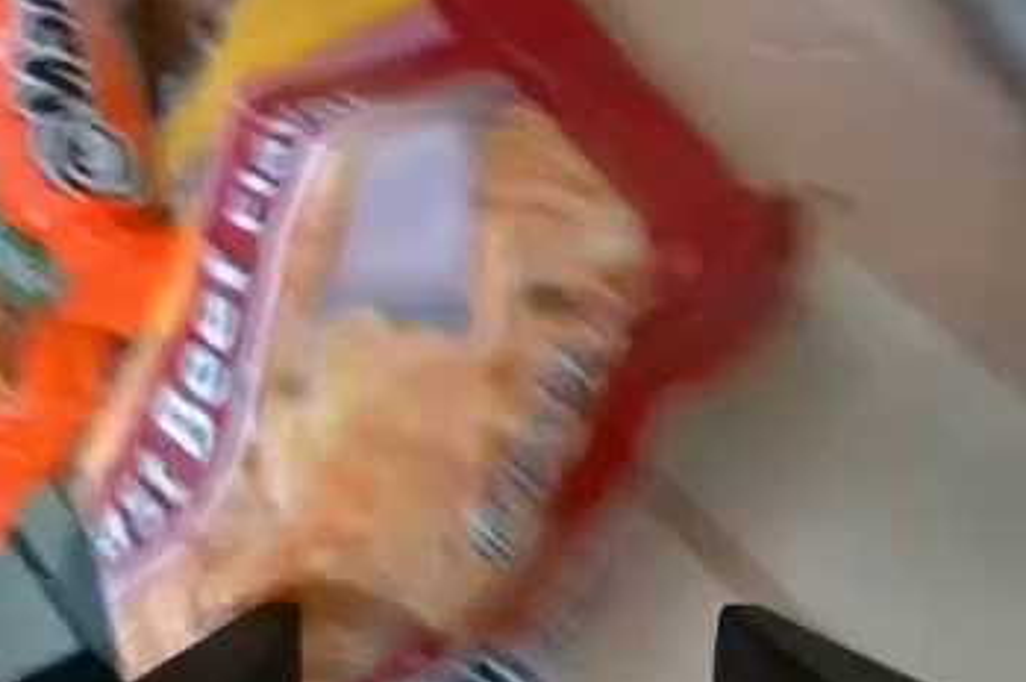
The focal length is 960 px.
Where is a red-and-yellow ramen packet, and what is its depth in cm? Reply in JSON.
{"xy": [489, 254], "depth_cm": 9.1}
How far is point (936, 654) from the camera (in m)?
0.12
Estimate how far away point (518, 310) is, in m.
0.09
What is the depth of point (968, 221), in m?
0.10
